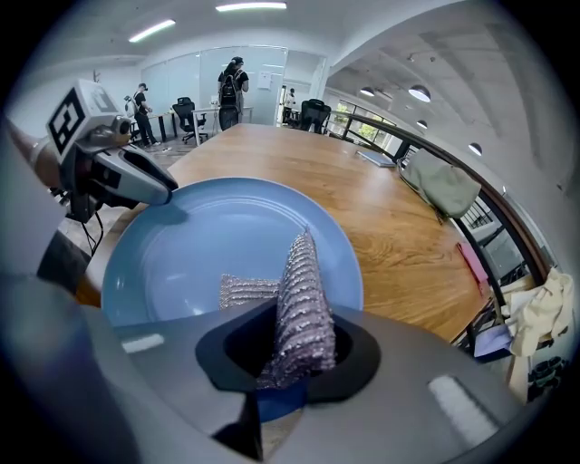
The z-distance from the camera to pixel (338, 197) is 0.264 meters.
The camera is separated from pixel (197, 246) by 0.140 meters.
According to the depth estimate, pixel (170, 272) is 0.114 meters from the camera.
